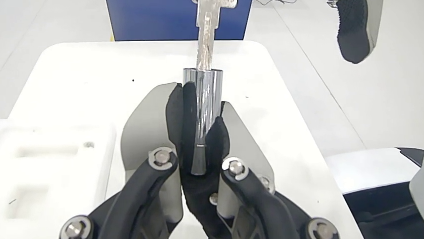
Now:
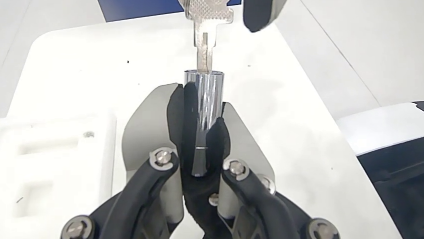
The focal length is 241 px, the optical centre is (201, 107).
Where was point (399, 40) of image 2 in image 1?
[386, 89]
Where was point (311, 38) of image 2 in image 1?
[304, 78]
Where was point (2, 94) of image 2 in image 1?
out of view
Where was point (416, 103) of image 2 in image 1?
[400, 149]
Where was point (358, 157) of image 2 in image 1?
[344, 195]
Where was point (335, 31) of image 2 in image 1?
[327, 73]
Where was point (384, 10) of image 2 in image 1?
[374, 59]
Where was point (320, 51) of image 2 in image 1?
[312, 91]
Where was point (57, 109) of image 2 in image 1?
[59, 117]
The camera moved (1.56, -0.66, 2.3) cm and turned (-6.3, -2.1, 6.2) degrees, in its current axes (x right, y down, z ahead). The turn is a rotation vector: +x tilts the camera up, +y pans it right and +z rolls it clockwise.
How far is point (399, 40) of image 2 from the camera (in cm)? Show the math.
Match in image 1: (386, 89)
Lens distortion: too large to triangulate
Depth: about 146.1 cm
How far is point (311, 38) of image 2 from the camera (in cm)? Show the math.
Match in image 1: (304, 78)
Lens distortion: small
Corrected for the turn = (304, 78) rotated by (6.3, 2.1, -6.2) degrees = (312, 38)
Shift in x = 312 - 311 = 1 px, too small to triangulate
Depth: about 148.5 cm
